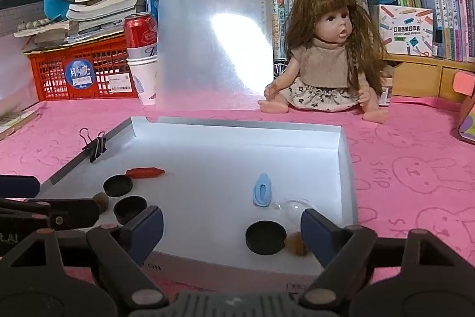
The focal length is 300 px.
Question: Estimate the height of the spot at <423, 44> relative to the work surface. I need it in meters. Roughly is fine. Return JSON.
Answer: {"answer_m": 0.12}

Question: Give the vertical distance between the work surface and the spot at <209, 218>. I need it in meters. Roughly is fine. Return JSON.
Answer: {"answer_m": 0.00}

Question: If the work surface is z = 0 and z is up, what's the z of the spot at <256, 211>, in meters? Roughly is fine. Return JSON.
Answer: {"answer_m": 0.00}

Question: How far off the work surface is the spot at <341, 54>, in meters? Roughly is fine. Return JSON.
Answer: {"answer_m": 0.10}

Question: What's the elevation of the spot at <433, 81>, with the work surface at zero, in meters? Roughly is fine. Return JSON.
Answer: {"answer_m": 0.05}

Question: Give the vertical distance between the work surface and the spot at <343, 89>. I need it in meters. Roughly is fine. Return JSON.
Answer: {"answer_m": 0.03}

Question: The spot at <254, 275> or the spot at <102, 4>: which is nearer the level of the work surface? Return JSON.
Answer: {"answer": "spot at <254, 275>"}

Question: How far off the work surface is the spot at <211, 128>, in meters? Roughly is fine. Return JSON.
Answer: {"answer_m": 0.02}

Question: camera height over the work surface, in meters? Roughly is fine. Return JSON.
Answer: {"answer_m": 0.18}

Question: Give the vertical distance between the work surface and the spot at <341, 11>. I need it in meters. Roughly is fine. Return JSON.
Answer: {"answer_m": 0.17}

